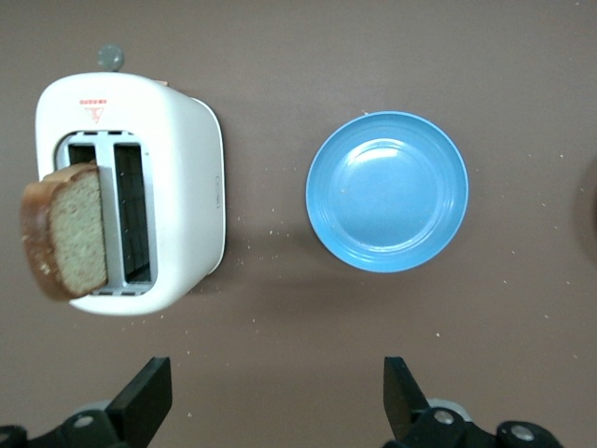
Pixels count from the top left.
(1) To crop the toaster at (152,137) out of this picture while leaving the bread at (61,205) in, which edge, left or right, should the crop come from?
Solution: right
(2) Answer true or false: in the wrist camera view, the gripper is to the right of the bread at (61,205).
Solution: true
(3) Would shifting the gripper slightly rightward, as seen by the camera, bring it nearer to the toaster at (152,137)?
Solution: no
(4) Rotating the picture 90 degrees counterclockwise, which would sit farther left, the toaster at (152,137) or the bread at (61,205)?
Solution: the toaster
